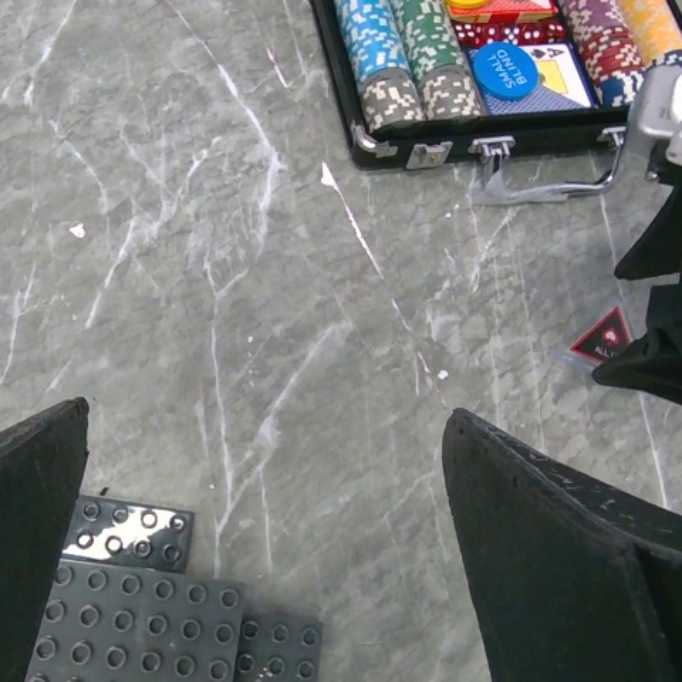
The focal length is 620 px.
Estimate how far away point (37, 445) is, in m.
0.117
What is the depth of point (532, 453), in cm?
11.3
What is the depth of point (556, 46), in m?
0.476
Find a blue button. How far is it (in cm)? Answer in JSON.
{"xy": [505, 67], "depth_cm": 45.2}
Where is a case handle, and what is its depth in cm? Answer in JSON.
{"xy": [492, 148], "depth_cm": 42.9}
